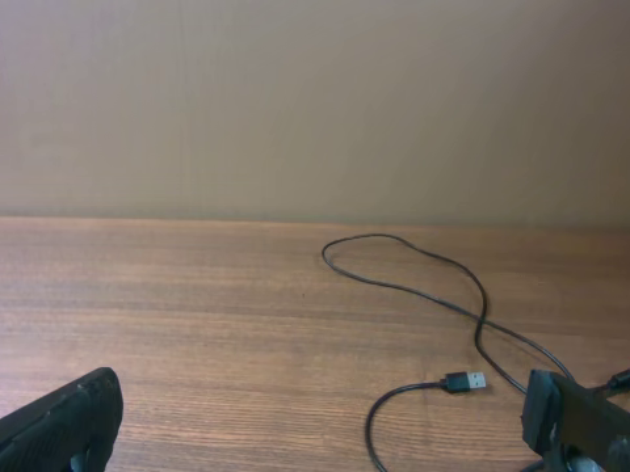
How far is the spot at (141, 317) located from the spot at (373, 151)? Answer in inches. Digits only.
14.5

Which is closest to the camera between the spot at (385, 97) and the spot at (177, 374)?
spot at (177, 374)

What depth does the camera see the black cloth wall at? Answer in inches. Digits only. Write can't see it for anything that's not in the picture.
can't see it

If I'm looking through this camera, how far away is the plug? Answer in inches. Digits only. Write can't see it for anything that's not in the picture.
13.1

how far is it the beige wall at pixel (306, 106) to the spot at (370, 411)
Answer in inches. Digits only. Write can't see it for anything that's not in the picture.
16.1

